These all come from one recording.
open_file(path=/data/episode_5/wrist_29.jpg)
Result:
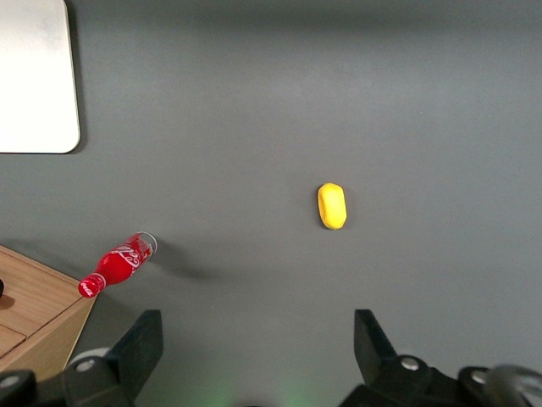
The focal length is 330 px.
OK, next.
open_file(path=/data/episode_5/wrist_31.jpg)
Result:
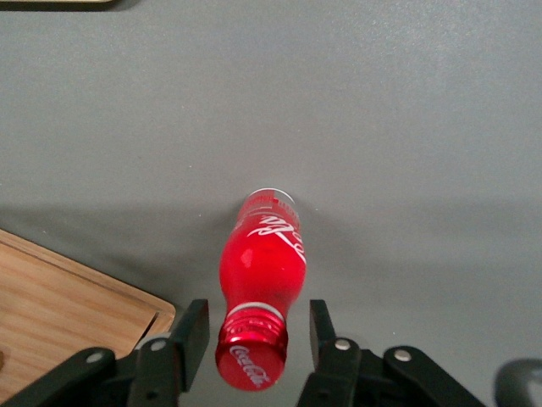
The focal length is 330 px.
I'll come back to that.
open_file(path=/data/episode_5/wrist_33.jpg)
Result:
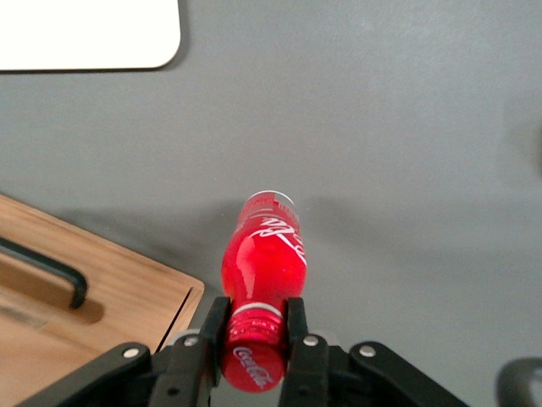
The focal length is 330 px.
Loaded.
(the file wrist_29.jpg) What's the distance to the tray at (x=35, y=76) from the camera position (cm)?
55.2
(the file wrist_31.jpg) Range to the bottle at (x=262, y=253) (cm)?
17.5
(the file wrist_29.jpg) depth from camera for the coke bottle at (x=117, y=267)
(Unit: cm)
49.1
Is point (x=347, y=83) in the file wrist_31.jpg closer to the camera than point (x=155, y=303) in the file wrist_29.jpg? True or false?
True
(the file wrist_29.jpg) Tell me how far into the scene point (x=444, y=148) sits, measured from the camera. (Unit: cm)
58.4
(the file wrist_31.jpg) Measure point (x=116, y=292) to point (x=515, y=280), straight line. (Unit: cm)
38.2
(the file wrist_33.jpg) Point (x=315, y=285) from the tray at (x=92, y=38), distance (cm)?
39.1
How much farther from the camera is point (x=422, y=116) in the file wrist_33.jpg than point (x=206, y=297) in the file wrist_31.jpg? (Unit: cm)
5.5
